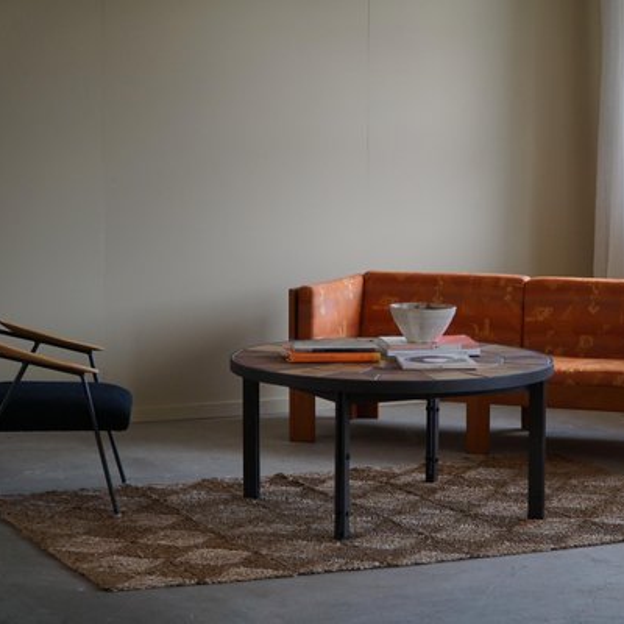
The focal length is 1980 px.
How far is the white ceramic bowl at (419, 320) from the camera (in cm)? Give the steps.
Edges: (389, 310), (456, 312)
Actual span ~ 25.2 cm
Span in pixels = sqrt((456 - 389)**2 + (312 - 310)**2) = 67 px
Depth = focal length * actual span / span in pixels = 1980 * 25.2 / 67 = 744.7 cm
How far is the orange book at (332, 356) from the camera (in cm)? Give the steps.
Edges: (284, 356), (381, 358)
Actual span ~ 35.2 cm
Span in pixels = sqrt((381 - 284)**2 + (358 - 356)**2) = 97 px
Depth = focal length * actual span / span in pixels = 1980 * 35.2 / 97 = 718.5 cm
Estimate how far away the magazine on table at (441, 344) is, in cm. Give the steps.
Edges: (377, 343), (479, 345)
Actual span ~ 37.6 cm
Span in pixels = sqrt((479 - 377)**2 + (345 - 343)**2) = 102 px
Depth = focal length * actual span / span in pixels = 1980 * 37.6 / 102 = 729.9 cm
